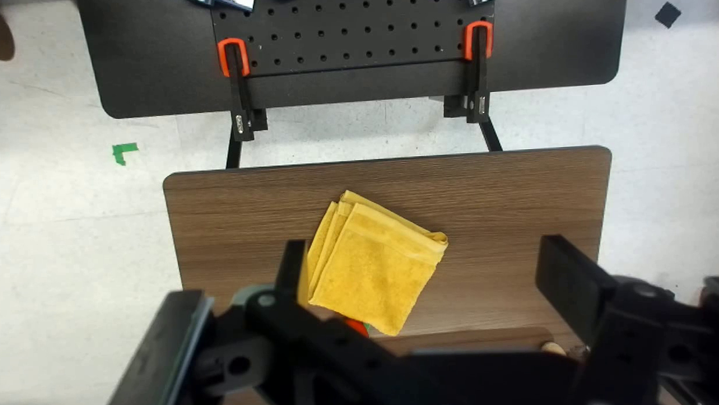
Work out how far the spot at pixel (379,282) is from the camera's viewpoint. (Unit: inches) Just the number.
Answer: 24.8
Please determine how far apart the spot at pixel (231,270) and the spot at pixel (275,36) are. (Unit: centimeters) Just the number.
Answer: 33.8
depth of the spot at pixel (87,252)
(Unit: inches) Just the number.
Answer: 55.4
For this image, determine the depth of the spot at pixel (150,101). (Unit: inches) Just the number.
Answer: 19.1
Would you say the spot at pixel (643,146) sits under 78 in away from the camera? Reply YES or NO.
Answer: YES
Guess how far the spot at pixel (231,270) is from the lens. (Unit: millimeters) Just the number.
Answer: 627
